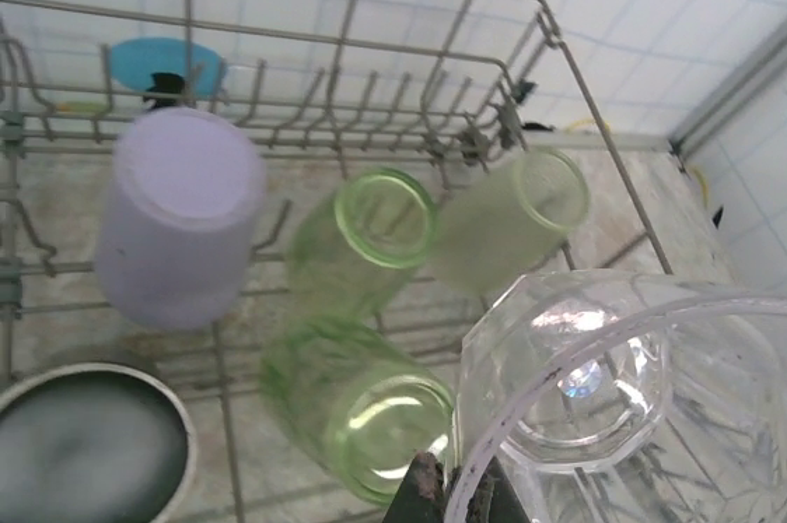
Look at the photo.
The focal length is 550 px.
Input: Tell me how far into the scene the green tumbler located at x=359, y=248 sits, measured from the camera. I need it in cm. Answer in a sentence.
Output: It's roughly 30.3 cm from the lens.
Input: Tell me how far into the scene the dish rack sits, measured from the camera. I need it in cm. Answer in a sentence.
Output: It's roughly 52.1 cm from the lens.
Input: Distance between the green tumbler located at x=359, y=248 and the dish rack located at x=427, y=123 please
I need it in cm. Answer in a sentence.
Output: It's about 25.9 cm.
